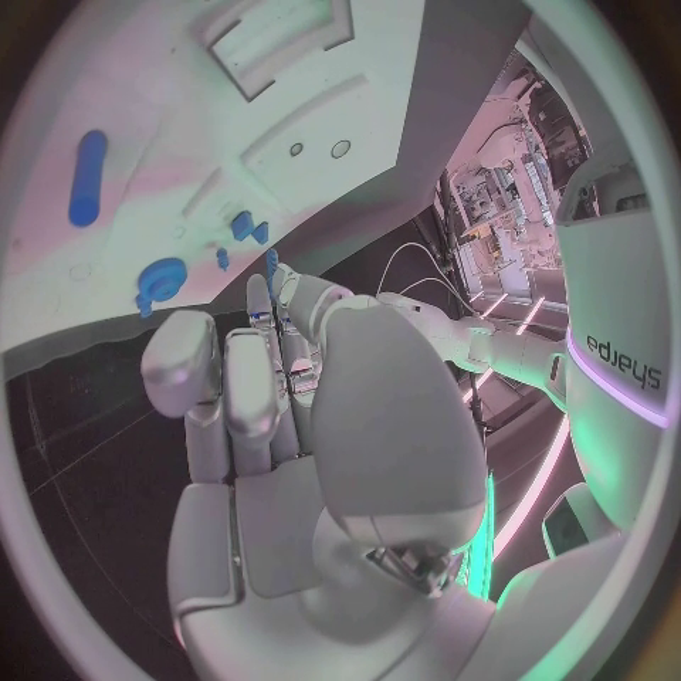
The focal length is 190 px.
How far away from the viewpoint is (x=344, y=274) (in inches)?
27.80

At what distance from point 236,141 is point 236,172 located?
0.029m

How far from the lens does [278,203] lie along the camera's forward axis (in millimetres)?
201

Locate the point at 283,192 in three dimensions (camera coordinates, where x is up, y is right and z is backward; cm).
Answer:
(13.2, -5.6, -18.6)

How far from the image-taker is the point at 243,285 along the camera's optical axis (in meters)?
0.402

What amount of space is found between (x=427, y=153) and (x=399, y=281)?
46.7 cm

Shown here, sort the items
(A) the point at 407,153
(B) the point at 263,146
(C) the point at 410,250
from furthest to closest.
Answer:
(C) the point at 410,250
(A) the point at 407,153
(B) the point at 263,146

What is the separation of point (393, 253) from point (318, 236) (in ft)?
1.315

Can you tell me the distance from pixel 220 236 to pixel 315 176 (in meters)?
0.123

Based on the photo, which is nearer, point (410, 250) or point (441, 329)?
point (441, 329)

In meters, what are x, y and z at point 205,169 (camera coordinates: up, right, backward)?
(0.106, -0.099, -0.107)

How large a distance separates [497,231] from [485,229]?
1.100 ft

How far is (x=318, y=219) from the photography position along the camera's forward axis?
0.308m

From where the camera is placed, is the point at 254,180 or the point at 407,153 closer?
the point at 254,180

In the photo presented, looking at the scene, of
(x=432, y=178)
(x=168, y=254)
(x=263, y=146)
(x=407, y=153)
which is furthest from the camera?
(x=432, y=178)

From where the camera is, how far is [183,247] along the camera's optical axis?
0.167 metres

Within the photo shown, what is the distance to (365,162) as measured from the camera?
0.207 m

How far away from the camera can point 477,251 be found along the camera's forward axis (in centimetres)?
285.3

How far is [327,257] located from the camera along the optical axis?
22.36 inches

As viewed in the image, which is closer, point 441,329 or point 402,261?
point 441,329

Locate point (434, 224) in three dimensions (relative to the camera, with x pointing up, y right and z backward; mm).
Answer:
(383, 419, -676)

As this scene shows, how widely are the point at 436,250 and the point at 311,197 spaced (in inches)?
24.80

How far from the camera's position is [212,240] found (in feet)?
0.618
